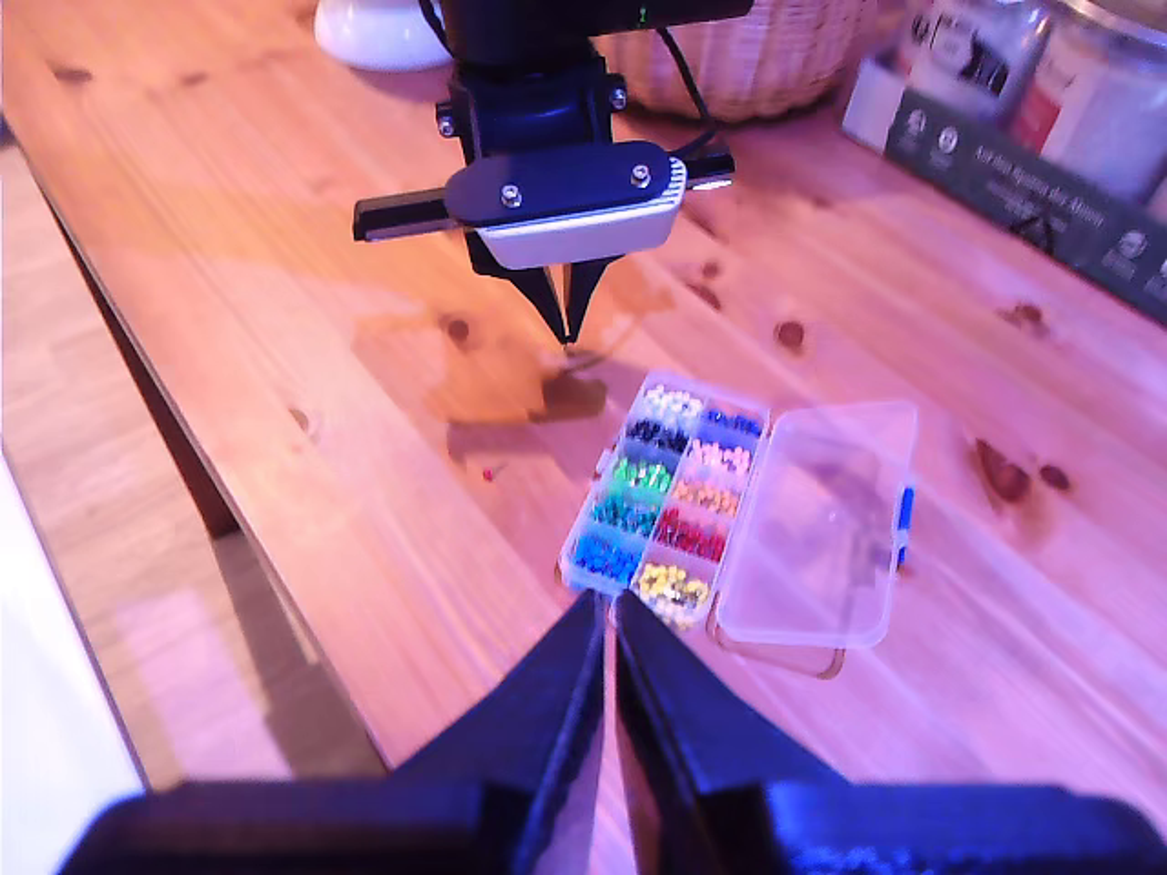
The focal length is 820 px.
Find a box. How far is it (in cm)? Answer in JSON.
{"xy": [795, 545], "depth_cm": 36.9}
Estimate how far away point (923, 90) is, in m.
0.547
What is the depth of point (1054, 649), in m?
0.344
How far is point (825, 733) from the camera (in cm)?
31.4
